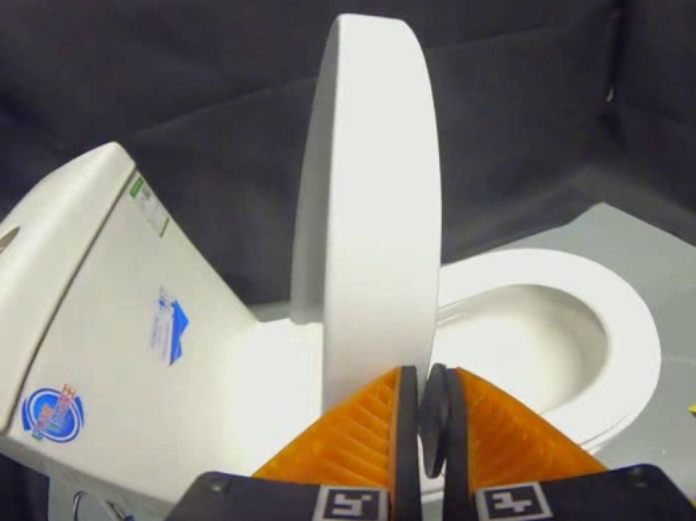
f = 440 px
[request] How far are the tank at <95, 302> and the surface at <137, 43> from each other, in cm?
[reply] 60.9 centimetres.
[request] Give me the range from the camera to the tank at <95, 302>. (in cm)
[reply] 27.6 centimetres.
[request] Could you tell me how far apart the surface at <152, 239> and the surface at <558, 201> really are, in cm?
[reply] 101.4 centimetres.
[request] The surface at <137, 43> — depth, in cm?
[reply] 61.9 centimetres.
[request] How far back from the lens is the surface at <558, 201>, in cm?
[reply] 105.8 centimetres.
